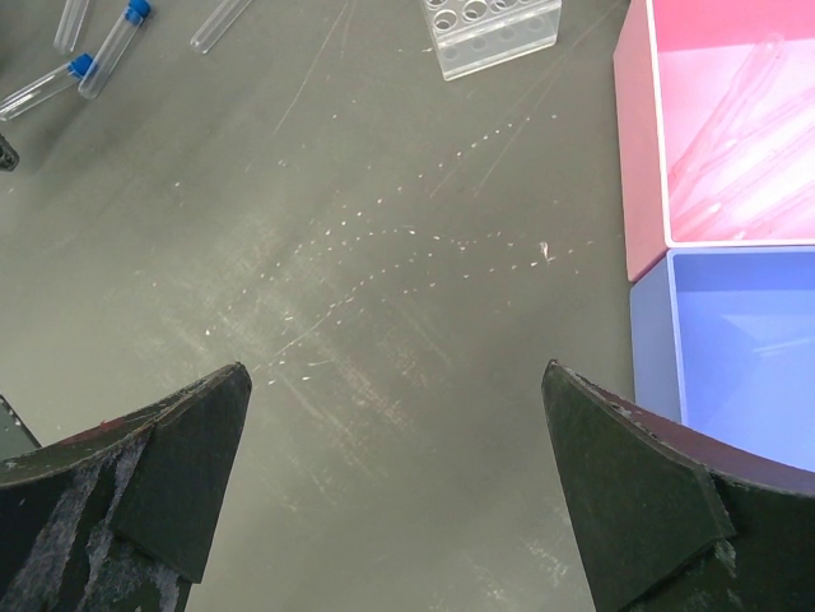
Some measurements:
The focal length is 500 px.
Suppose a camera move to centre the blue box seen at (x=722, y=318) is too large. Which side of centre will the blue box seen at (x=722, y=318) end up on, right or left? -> left
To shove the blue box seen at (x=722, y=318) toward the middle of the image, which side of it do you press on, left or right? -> right
